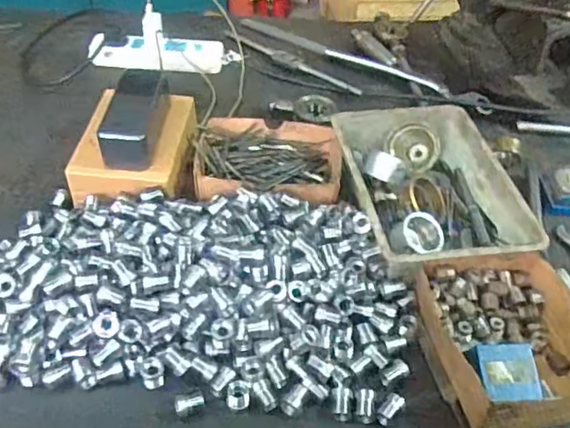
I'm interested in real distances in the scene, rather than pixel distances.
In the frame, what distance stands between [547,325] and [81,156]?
53.0 centimetres

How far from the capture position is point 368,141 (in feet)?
2.42

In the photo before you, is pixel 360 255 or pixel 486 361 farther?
pixel 360 255

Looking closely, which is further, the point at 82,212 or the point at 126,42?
the point at 126,42

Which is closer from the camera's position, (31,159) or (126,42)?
(31,159)

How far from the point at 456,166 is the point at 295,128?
0.691 feet

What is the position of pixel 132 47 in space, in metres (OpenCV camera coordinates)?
(-0.242, -0.265, 0.907)

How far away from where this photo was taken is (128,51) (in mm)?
896

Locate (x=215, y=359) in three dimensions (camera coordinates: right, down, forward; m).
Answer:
(-0.063, 0.132, 0.520)

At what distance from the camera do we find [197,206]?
64.0 centimetres

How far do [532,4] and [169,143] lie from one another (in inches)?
22.00

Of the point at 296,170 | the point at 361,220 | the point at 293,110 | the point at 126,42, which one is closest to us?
the point at 361,220

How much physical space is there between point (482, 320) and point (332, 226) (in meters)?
0.18

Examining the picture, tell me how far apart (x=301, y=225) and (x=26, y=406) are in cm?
30.8

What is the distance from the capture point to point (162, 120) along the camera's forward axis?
26.72 inches

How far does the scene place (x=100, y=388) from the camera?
50.2 cm

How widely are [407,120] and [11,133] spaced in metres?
0.52

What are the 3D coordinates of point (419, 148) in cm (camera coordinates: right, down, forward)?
(17.4, -8.5, 74.8)

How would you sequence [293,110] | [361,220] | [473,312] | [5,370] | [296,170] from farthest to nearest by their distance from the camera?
[293,110] → [296,170] → [361,220] → [473,312] → [5,370]

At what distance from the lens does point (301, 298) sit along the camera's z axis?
552mm

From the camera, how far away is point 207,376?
508 millimetres

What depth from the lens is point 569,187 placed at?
71.4 cm

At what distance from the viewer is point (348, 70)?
36.43 inches
